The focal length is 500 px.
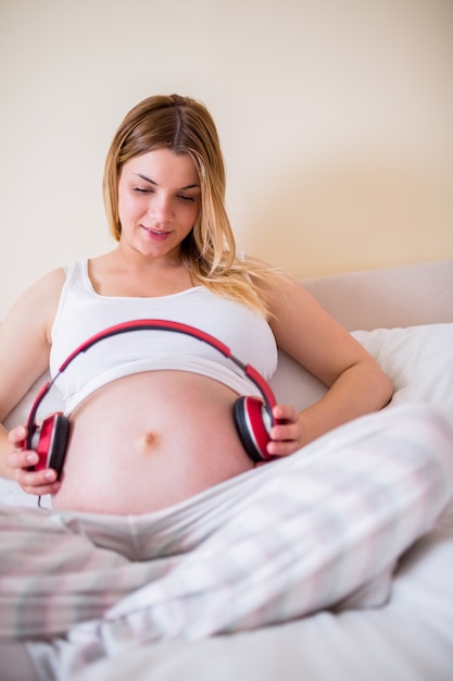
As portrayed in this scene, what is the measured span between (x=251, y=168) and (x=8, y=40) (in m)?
0.72

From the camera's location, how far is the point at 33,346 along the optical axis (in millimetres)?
1023

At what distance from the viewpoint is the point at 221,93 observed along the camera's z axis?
4.48 ft

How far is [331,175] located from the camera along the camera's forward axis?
1.42 m

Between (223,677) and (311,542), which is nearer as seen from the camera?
(223,677)

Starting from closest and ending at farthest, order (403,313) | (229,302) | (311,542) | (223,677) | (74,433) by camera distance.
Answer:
1. (223,677)
2. (311,542)
3. (74,433)
4. (229,302)
5. (403,313)

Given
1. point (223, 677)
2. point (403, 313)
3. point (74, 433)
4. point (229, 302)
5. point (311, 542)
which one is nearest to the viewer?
point (223, 677)

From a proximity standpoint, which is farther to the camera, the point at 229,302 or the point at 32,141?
the point at 32,141

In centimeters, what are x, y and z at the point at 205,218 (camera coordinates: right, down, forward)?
(-4, -25, 104)

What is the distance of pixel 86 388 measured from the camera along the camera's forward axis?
889mm

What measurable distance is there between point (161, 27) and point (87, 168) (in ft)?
1.38

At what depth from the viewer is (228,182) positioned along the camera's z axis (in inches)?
55.5

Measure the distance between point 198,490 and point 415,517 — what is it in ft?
1.01

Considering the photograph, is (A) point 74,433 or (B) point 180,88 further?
(B) point 180,88

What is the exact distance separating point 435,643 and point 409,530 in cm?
10

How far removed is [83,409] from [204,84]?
3.21ft

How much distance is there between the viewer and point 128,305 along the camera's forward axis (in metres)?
0.96

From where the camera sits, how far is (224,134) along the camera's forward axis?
1.38 metres

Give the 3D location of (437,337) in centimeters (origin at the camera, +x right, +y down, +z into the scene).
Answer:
(46, -1, 109)

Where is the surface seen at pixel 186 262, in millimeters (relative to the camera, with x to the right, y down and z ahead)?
(-89, -173, 1114)

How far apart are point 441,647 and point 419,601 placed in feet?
0.18

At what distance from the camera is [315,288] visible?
1274 mm

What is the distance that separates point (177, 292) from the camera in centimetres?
103
